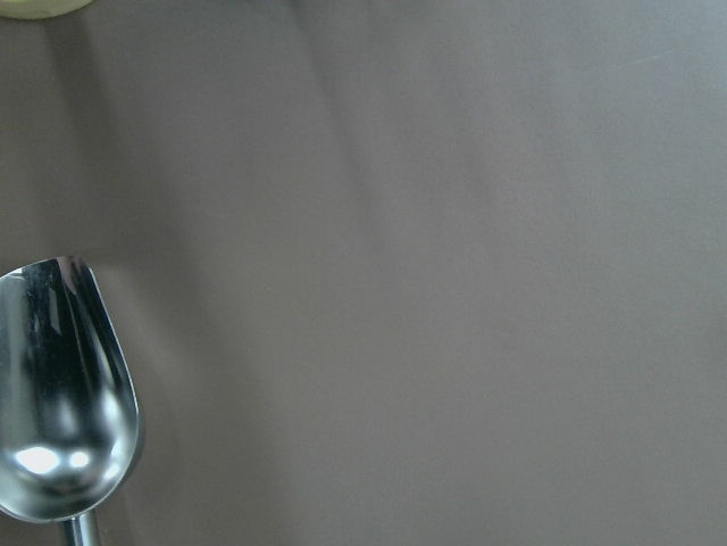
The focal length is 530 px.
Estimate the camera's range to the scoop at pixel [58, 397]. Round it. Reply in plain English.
I'd estimate 12 inches.

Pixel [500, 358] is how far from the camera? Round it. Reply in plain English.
Around 13 inches.

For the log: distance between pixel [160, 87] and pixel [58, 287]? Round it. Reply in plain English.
Around 5 inches, point to point.

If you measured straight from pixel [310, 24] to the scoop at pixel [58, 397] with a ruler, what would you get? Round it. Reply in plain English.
About 11 inches apart.

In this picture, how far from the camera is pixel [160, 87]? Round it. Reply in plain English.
13 inches.

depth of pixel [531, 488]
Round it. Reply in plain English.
Maybe 13 inches.

